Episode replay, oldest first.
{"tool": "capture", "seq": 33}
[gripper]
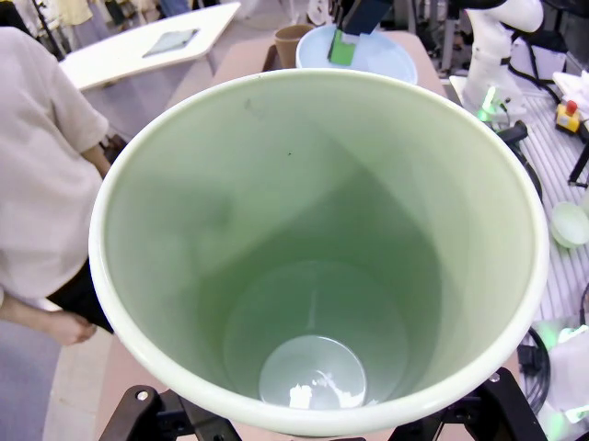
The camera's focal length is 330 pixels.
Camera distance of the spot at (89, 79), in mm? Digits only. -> 1129
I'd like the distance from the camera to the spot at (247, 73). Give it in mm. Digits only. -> 841
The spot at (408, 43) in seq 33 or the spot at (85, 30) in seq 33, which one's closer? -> spot at (408, 43) in seq 33
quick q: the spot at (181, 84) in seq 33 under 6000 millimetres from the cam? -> Yes.
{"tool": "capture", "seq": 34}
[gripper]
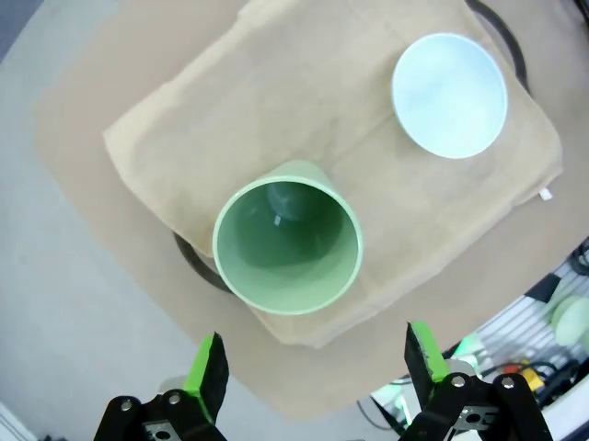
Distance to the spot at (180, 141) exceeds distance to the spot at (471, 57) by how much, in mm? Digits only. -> 77
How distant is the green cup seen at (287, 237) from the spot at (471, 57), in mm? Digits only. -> 242
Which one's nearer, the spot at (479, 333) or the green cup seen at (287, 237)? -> green cup seen at (287, 237)
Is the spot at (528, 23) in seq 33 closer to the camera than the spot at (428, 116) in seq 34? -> No.
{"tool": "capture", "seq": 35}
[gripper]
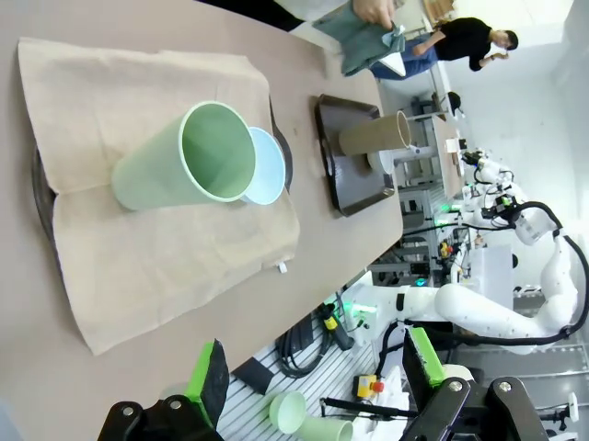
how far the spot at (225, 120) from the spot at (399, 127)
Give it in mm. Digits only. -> 573
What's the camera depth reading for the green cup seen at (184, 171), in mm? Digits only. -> 238
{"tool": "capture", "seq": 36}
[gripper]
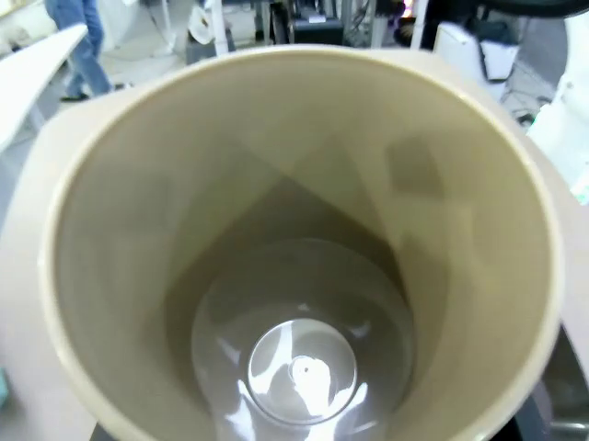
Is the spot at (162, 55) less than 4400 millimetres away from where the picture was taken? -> Yes.
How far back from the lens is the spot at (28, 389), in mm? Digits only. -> 163
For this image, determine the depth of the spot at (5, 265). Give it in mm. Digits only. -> 224
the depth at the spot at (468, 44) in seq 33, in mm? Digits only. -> 2359
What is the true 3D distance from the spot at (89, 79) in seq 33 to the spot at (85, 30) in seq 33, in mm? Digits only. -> 2497
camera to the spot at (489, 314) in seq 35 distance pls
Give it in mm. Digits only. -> 795
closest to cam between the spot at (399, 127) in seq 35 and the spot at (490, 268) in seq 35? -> spot at (399, 127) in seq 35
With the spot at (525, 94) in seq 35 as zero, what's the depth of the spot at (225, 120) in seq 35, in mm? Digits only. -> -3183
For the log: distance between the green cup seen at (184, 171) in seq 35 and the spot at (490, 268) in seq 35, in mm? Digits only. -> 2502
